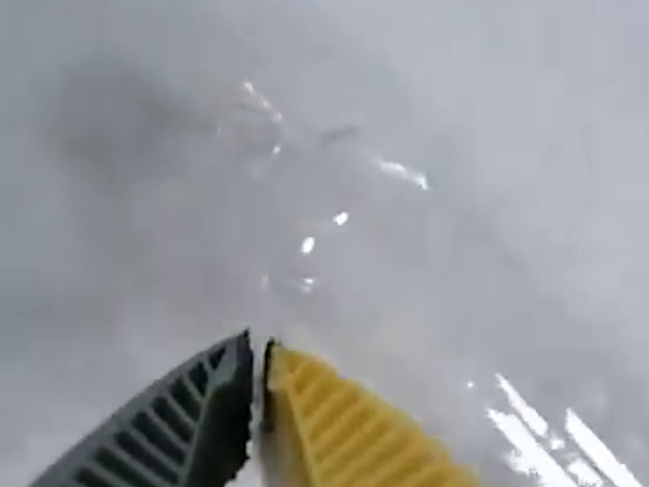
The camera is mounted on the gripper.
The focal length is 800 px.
Question: Checking: how far is the surface at (x=248, y=183) from the surface at (x=492, y=96)? Answer in a sentence.
Answer: The surface at (x=492, y=96) lies at a distance from the surface at (x=248, y=183) of about 5.8 centimetres.

Question: Can you estimate how far the surface at (x=38, y=30) is from the surface at (x=142, y=147)? Answer in a sentence.
Answer: The segment joining the surface at (x=142, y=147) and the surface at (x=38, y=30) has a length of 2.9 centimetres.

Question: How far into the scene is the surface at (x=393, y=289), counting from the camera? Tell me briefly.
Answer: The scene depth at the surface at (x=393, y=289) is 16.6 centimetres.

